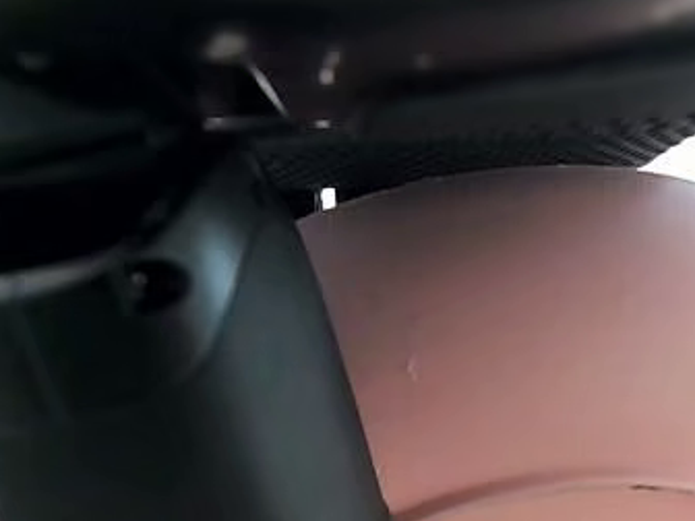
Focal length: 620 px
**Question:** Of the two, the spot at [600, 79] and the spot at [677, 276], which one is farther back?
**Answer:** the spot at [677, 276]

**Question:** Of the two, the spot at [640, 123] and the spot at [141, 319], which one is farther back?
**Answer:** the spot at [640, 123]

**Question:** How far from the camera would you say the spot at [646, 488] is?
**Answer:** 84 mm

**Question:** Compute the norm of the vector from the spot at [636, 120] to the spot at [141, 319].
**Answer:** 53 mm

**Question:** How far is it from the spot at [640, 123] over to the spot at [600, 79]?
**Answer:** 16 mm

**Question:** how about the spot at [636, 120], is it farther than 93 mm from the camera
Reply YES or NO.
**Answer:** NO

